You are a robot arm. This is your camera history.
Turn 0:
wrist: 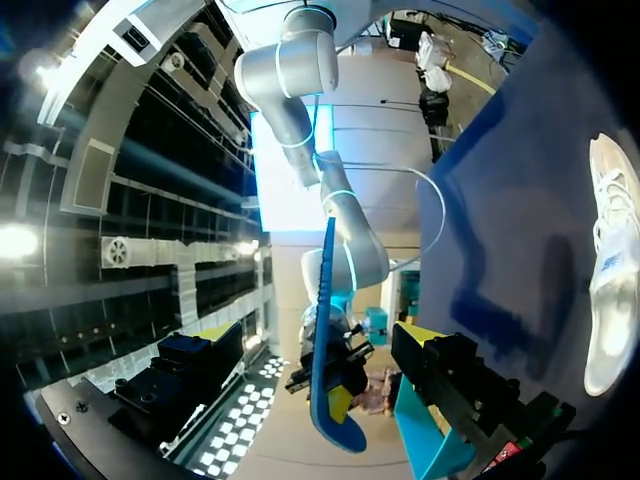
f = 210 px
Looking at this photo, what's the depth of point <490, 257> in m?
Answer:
0.39
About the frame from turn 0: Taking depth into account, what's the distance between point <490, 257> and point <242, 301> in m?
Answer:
7.23
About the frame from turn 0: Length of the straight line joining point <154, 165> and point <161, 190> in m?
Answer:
0.66
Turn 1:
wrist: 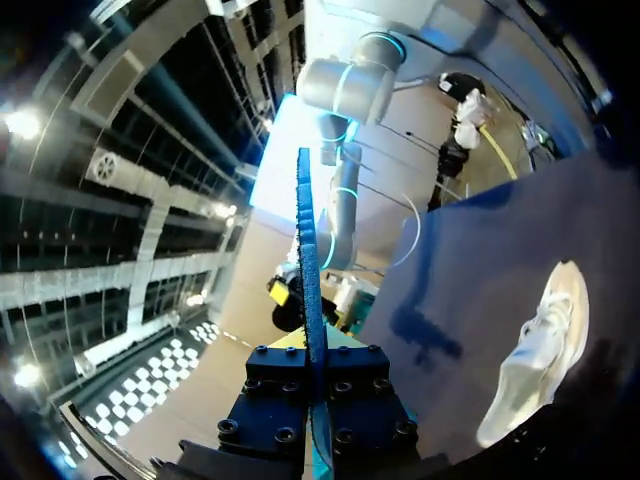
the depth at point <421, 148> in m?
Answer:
2.08
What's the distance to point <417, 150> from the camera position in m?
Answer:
2.09
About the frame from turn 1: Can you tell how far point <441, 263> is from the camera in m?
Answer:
0.60
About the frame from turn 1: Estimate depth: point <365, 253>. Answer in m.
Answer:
2.27
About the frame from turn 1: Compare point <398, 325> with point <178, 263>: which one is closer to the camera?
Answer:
point <398, 325>
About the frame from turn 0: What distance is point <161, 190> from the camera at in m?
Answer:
3.97
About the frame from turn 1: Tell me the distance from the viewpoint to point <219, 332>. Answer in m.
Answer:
2.58
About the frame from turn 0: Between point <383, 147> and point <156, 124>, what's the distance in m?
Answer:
5.00
